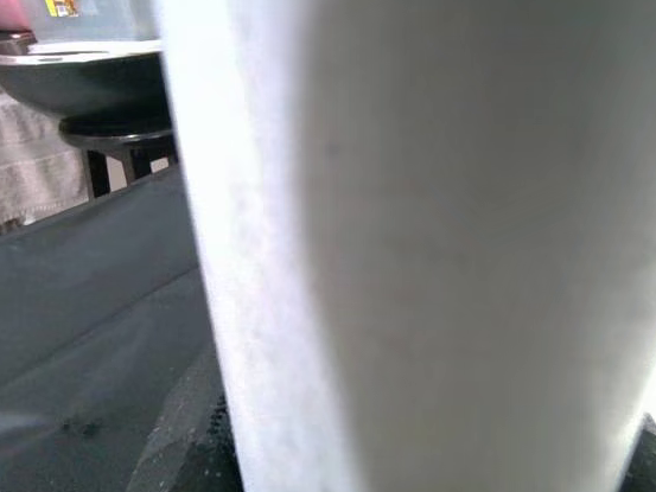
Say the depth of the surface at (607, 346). The surface at (607, 346) sits about 5.6 cm away.
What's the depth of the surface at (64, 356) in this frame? Maybe 23.6 cm.
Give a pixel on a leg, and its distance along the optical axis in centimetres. (433, 247), 4.9 cm
